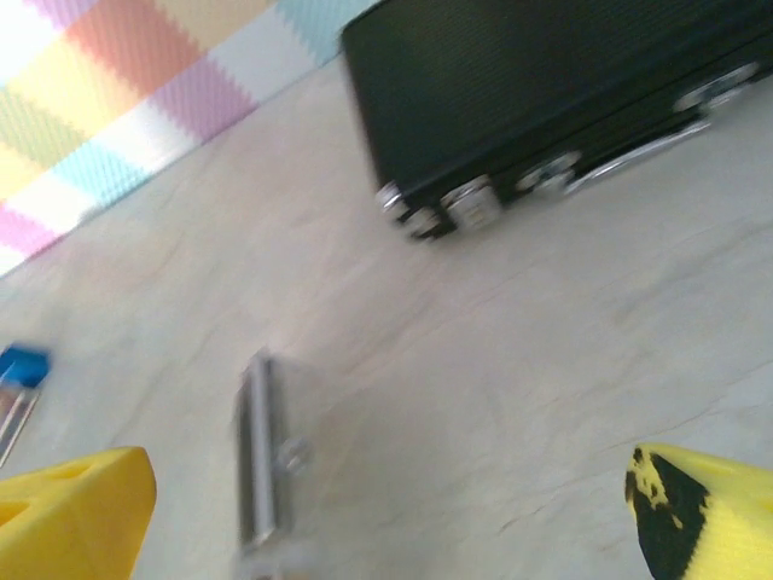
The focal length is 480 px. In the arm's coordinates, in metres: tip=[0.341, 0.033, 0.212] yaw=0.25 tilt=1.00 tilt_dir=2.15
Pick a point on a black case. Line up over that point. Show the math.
Black case: at (495, 102)
Spot straight below the gripper: (558, 506)
Gap right in the picture ≈ 0.012 m, after correcting for the viewing angle (in raw pixels, the point is left of the landing spot)
Gap up in the picture ≈ 0.221 m
Picture right, in the arm's axes = (cos(yaw), sin(yaw)) = (cos(0.25), sin(0.25)) = (0.969, 0.247)
Picture up, in the arm's axes = (-sin(yaw), cos(yaw)) = (-0.247, 0.969)
Move = gap right × picture right + gap up × picture up = 0.012 × (0.969, 0.247) + 0.221 × (-0.247, 0.969) = (-0.043, 0.217) m
Target = tip + move = (0.341, 0.033) + (-0.043, 0.217) = (0.298, 0.250) m
Length of the move = √((-0.043)² + 0.217²) = 0.221 m
Lined up already (within 0.02 m)? 0.221 ≥ 0.02, so no
